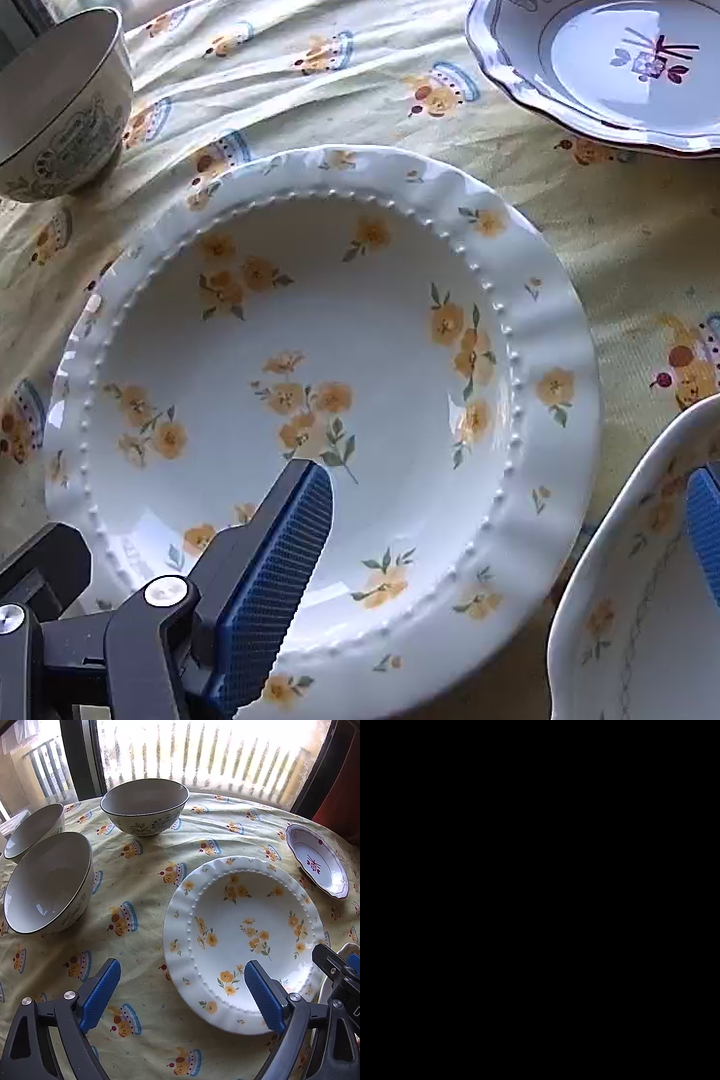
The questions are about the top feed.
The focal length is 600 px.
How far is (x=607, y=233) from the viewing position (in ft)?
0.682

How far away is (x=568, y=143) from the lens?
0.758 feet

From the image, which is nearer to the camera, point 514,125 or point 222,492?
point 222,492

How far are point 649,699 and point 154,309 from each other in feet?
0.714

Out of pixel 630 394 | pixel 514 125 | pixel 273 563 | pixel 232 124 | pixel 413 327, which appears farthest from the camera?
pixel 232 124

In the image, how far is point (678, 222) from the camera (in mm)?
198

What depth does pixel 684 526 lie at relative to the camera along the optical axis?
5.83 inches

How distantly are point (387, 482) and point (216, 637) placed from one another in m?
0.121

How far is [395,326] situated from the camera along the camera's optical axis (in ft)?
0.687

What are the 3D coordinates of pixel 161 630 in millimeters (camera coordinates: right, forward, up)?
(-29, 74, -37)

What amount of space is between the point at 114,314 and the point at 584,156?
202mm

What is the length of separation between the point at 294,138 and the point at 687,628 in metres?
0.261

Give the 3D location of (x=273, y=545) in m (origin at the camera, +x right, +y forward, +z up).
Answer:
(-0.015, 0.093, -0.029)

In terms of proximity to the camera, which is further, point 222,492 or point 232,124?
point 232,124

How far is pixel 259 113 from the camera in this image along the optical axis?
29.0 cm

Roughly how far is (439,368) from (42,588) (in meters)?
0.138

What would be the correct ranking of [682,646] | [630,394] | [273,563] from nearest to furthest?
[273,563] → [682,646] → [630,394]

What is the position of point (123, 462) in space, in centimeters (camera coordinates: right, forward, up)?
(-9.1, 21.2, -3.9)

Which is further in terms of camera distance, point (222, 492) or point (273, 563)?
point (222, 492)

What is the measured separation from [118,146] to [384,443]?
0.826ft

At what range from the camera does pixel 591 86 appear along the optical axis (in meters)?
0.231

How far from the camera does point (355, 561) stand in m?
0.183

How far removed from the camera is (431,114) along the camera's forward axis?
0.257 m
